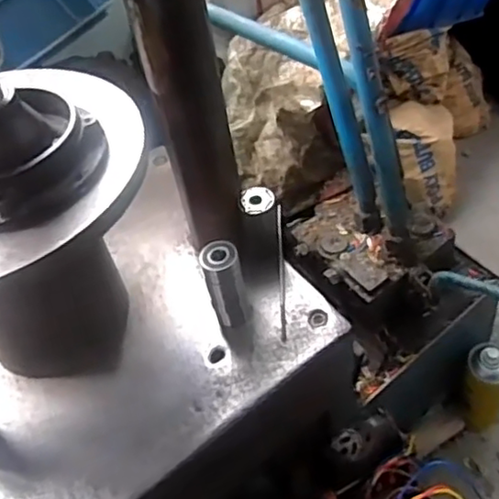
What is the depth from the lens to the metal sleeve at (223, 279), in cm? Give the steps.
Edges: (214, 241), (240, 328)
Real span across the view ≈ 8.8 cm
Span in the image = √((240 − 214)² + (328 − 241)²) = 91 px
Focal length ≈ 610 px
Depth = focal length × real span ÷ span in the image = 610 × 8.8 ÷ 91 = 59.0 cm
